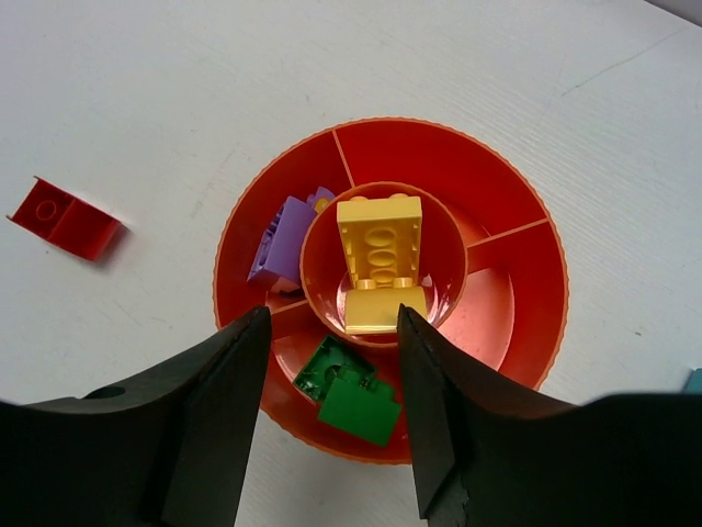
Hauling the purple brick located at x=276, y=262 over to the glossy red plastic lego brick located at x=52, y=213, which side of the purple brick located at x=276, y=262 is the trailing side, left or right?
right

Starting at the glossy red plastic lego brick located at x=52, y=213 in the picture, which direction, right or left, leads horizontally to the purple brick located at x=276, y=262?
right

